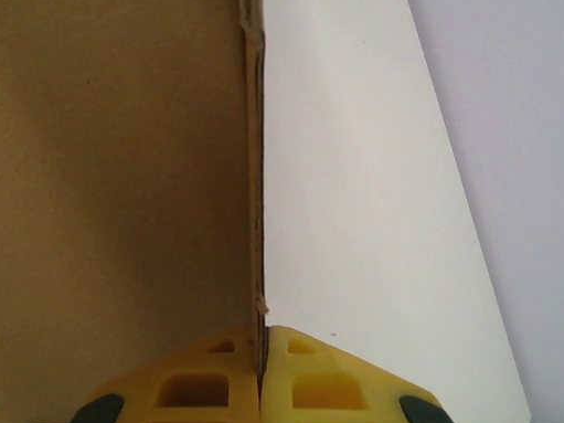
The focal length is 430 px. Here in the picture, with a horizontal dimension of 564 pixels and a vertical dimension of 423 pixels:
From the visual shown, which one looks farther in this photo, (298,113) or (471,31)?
(471,31)

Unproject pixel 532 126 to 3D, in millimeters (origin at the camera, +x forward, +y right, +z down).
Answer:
(413, 237, -81)

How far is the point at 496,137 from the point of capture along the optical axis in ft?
1.44

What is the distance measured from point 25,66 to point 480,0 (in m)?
0.39

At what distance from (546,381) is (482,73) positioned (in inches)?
15.70

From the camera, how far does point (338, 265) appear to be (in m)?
0.30

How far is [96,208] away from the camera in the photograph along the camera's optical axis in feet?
0.44

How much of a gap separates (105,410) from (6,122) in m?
0.10

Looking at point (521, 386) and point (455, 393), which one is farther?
point (521, 386)

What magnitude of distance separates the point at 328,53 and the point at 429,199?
0.18 metres

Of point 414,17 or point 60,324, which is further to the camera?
point 414,17

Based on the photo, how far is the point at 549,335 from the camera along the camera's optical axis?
1.722 feet

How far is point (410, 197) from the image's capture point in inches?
15.08

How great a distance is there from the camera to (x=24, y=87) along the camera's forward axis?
4.87 inches

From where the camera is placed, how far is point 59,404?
0.14 metres

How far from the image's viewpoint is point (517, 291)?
51.8cm

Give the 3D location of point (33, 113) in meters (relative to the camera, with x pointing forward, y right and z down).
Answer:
(0.125, -0.075, -0.030)
